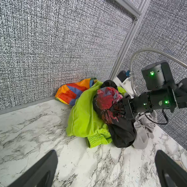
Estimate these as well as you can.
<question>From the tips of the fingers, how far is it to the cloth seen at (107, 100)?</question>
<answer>31.6 centimeters.</answer>
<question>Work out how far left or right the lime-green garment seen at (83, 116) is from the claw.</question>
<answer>8.0 centimeters left.</answer>
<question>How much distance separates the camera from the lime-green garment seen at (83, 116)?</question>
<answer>40.8 centimeters.</answer>
